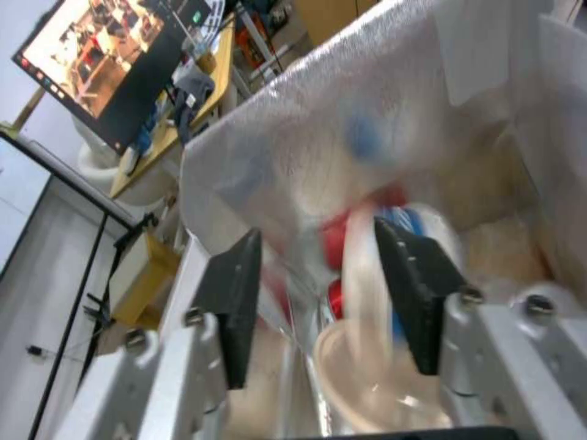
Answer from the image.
Question: Is pixel (287, 211) in excess of 0.8 meters from the lens? (Y/N)
Answer: N

Question: how far away is pixel (262, 148) from the camera in this shot
(in meters) Digits only.
Answer: 0.295

Question: how far away is pixel (136, 104) from the camera in this shot
(in meters) Digits only.
Answer: 1.118

Question: Given pixel (134, 173) and pixel (524, 43), return the one closer to the camera.
Answer: pixel (524, 43)

Question: From this vantage point, how far off is pixel (318, 141)? (in meters) Digits only.
Answer: 0.290

Question: Say the depth of pixel (89, 331). (in meters) Digits only.
Answer: 2.261

Question: How distant is pixel (134, 173) from pixel (318, 141)? (in meters) Digits only.
Answer: 1.189

